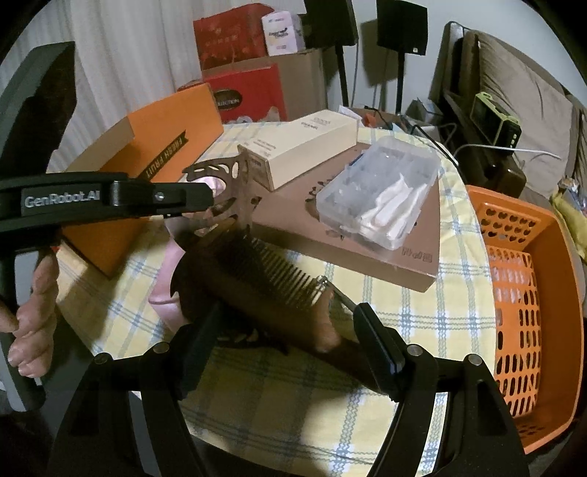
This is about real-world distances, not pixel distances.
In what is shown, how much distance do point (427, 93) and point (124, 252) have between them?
118.6 centimetres

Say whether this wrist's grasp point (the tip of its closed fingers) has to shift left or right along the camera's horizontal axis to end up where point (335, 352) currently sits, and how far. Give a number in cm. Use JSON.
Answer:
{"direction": "right", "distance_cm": 2.6}

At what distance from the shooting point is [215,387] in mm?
118

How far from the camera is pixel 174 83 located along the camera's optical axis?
20.80 inches

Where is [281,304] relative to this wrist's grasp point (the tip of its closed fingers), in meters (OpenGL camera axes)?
(-0.005, -0.002, -0.008)

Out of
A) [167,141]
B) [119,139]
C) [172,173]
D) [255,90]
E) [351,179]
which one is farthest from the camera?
[255,90]

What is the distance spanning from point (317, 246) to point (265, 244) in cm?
4.7

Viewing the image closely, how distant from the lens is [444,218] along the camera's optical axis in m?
0.176

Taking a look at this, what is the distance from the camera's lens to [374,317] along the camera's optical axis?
0.090 meters

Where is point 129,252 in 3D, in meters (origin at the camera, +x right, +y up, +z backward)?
(-0.173, -0.010, -0.202)

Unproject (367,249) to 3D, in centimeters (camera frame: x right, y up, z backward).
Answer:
(5.3, -0.4, -14.5)

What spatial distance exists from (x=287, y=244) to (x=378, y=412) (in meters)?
0.137

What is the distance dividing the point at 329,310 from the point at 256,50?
0.747 m

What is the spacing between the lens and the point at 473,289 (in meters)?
0.131

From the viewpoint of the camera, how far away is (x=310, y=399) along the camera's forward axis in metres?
0.110

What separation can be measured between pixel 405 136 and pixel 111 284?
419mm

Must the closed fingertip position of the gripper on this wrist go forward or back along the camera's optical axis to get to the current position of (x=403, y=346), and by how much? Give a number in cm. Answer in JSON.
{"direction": "back", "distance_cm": 5.9}

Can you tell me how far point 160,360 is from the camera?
63 millimetres

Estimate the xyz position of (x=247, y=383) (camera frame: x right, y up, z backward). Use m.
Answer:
(-0.025, -0.087, -0.119)

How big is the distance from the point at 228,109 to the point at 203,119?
392 mm

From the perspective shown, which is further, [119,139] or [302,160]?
[119,139]

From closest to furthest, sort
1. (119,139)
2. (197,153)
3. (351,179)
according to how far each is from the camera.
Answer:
(351,179), (197,153), (119,139)

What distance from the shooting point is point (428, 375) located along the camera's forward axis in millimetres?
52

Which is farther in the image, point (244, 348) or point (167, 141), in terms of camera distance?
point (167, 141)

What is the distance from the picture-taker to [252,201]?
0.614ft

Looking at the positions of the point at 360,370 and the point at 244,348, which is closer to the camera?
the point at 360,370

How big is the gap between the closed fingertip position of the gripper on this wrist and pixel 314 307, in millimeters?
21
